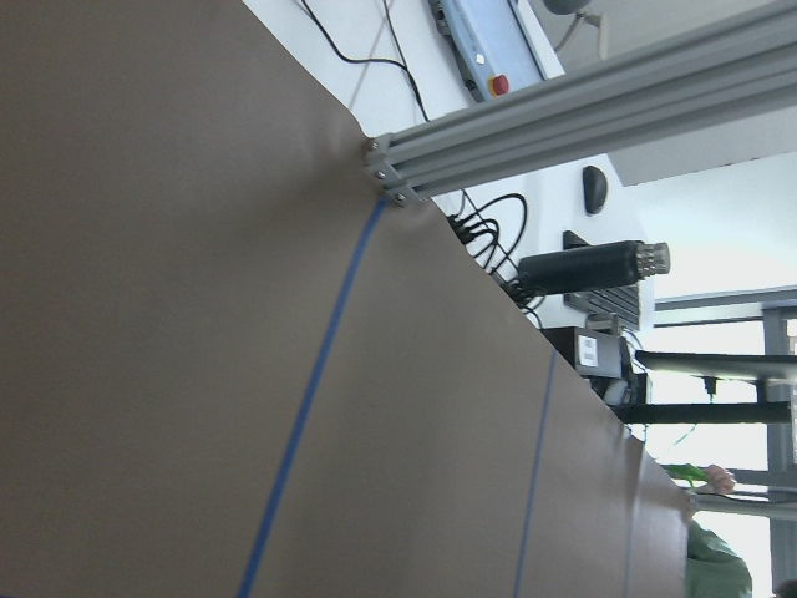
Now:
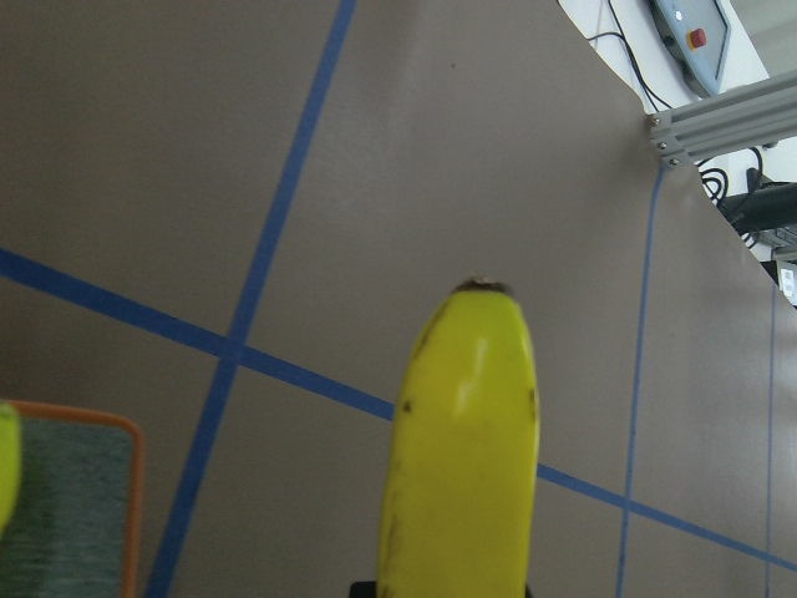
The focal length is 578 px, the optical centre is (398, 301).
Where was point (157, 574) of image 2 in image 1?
out of view
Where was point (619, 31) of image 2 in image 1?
[401, 61]
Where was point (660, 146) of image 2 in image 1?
[378, 175]
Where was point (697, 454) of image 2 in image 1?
[403, 556]
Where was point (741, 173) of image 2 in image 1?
[554, 234]
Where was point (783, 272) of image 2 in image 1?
[583, 339]
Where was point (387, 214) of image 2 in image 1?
out of view
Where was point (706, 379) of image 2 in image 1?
[432, 460]
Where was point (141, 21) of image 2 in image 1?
out of view
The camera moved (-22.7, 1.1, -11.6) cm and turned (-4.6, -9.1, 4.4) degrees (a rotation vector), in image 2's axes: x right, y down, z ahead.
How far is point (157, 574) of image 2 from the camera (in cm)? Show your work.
In image 1: out of view, so can't triangulate
Depth ≈ 24.8 cm
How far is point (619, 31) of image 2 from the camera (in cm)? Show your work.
In image 1: (401, 61)
Lens distortion: small
Without the rotation = (401, 61) rotated by (4.6, 9.1, -4.4) degrees = (474, -2)
Disparity in x = 474 - 619 = -145 px
Pixels from centre = 474 - 398 = 76 px
Depth = (focal length * move right - pixels from centre * move ahead) / disparity = (578 * (-22.7) - 76 * (-11.6)) / (-145) = (-13120.6 - (-881.6)) / (-145) = -12239 / (-145) = 84.4 cm
